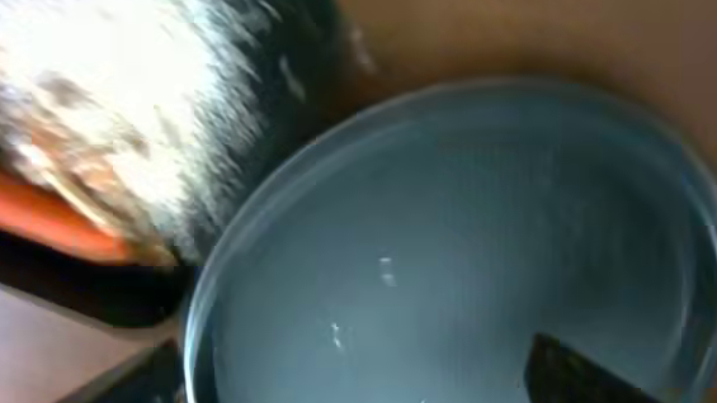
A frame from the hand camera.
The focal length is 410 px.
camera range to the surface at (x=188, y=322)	24 cm
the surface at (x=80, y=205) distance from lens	21 cm
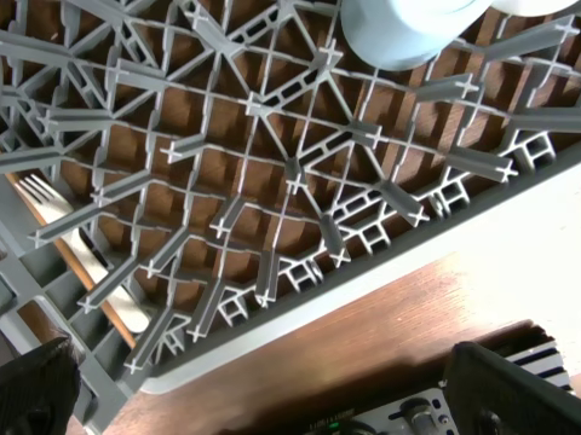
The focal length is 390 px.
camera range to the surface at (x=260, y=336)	33 cm
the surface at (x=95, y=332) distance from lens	32 cm
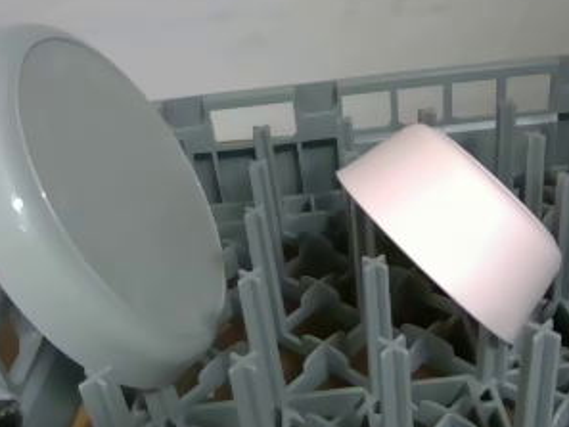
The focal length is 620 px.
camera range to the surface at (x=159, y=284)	29 cm
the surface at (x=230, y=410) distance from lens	31 cm
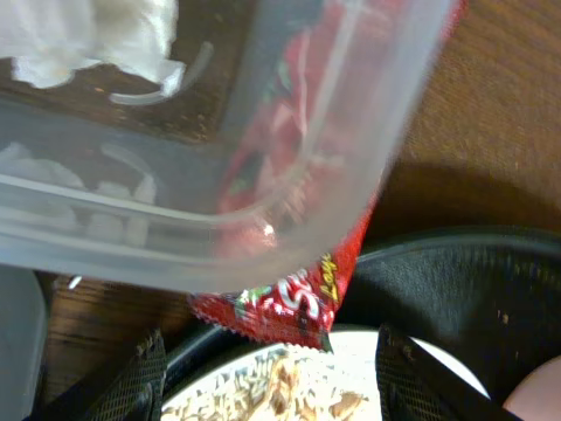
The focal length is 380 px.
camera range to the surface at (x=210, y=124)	14 cm
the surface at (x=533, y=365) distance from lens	20 cm
